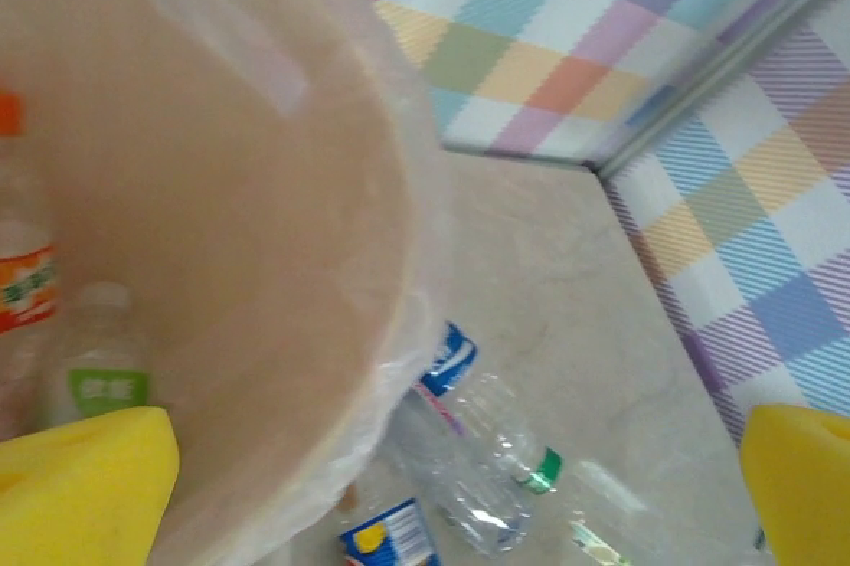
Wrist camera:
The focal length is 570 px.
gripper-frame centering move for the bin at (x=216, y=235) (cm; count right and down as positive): (-12, 6)
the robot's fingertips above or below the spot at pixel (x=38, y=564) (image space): above
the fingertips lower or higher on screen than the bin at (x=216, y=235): lower
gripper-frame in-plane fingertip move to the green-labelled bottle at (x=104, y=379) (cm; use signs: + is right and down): (-20, 15)
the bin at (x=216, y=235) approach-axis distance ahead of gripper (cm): 20
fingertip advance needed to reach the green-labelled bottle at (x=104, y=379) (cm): 18
